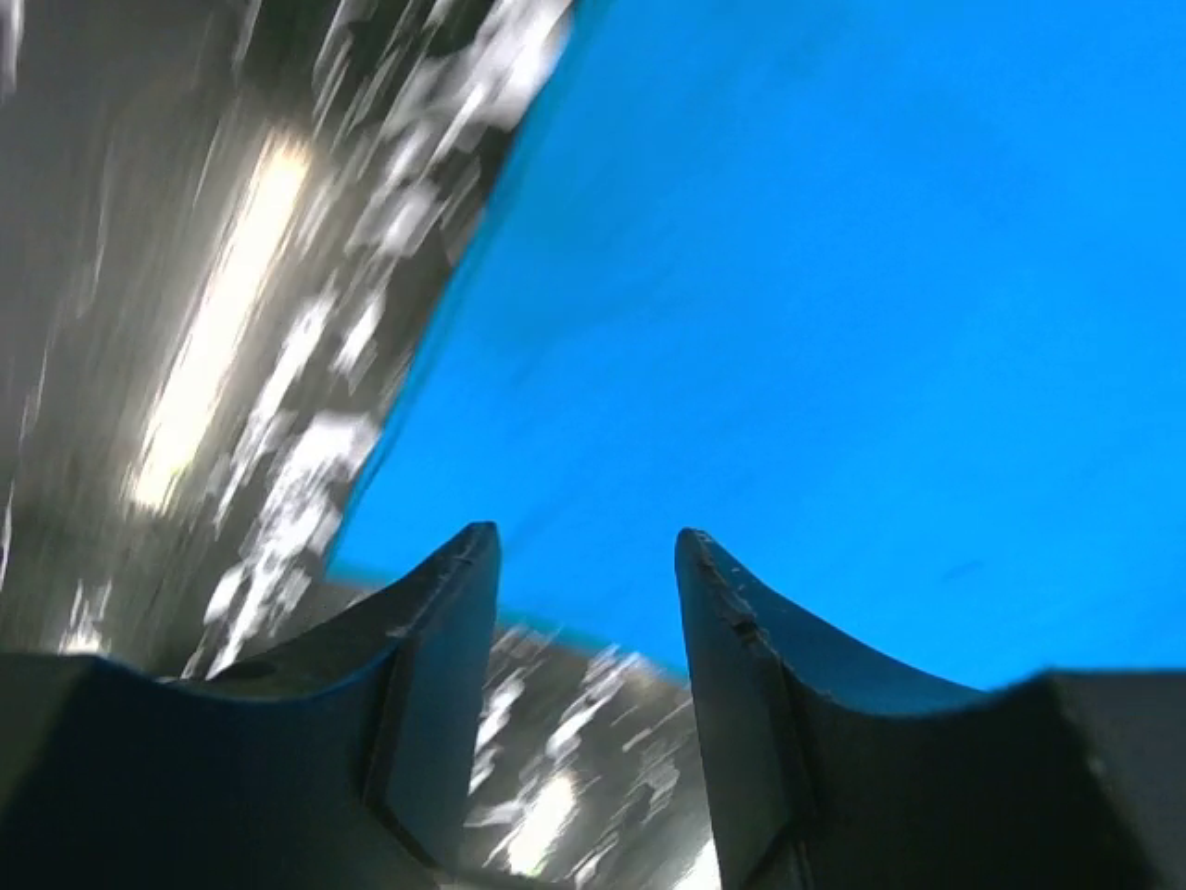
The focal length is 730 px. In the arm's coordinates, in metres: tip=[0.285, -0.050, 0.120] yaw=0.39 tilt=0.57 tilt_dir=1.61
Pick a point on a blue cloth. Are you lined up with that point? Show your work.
Blue cloth: pixel (818, 288)
Where the gripper would land: (521, 402)
Gap right in the image ~ 0.107 m
Gap up in the image ~ 0.039 m
Image right, in the arm's axes = (cos(yaw), sin(yaw)) = (cos(0.39), sin(0.39)) = (0.925, 0.380)
Image up, in the arm's axes = (-sin(yaw), cos(yaw)) = (-0.380, 0.925)
Move = gap right * image right + gap up * image up = 0.107 * (0.925, 0.380) + 0.039 * (-0.380, 0.925) = (0.084, 0.077) m
New position = tip + move = (0.285, -0.050) + (0.084, 0.077) = (0.369, 0.027) m
Length of the move = sqrt(0.084**2 + 0.077**2) = 0.114 m
Lined up (within 0.02 m)? 0.114 >= 0.02, so no
